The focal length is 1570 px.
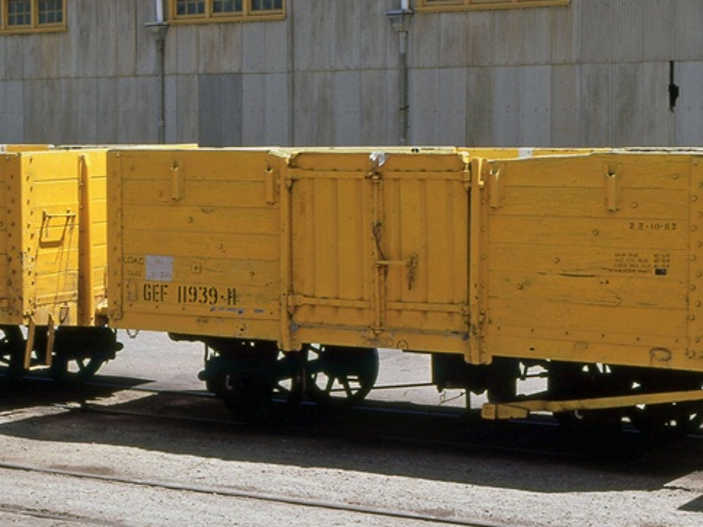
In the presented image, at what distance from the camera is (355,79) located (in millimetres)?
30028

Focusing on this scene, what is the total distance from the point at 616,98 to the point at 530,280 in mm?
15332

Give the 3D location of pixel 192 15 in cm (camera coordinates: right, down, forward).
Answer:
(-325, -508, 3212)

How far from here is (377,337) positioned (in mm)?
13026

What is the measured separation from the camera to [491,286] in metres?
12.5

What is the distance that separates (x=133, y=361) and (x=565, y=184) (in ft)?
26.1

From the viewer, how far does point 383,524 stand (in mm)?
10540

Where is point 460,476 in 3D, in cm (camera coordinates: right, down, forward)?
(84, 164, 1206)

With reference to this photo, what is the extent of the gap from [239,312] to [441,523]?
149 inches

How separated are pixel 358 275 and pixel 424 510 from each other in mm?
2745

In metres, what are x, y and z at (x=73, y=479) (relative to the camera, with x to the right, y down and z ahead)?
(-2.13, 1.66, 12.06)

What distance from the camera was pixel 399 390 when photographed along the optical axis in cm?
1624

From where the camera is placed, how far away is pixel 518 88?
1108 inches

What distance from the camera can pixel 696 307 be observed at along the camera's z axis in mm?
11527

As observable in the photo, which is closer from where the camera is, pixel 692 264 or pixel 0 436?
pixel 692 264

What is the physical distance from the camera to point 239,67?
31.6 m

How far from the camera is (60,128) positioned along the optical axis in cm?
3465

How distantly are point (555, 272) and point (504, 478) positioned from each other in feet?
5.36

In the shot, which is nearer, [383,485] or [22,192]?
[383,485]

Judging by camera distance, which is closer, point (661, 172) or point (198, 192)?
point (661, 172)

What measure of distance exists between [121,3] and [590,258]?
22.8m
